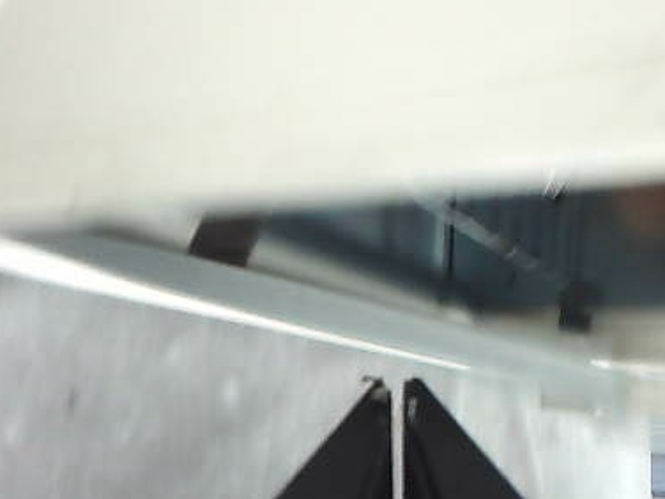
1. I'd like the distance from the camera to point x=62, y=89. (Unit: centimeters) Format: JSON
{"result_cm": 14.2}
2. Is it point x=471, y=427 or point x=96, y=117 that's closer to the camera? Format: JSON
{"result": "point x=96, y=117"}
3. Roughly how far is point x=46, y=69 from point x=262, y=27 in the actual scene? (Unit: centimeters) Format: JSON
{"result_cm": 4.8}
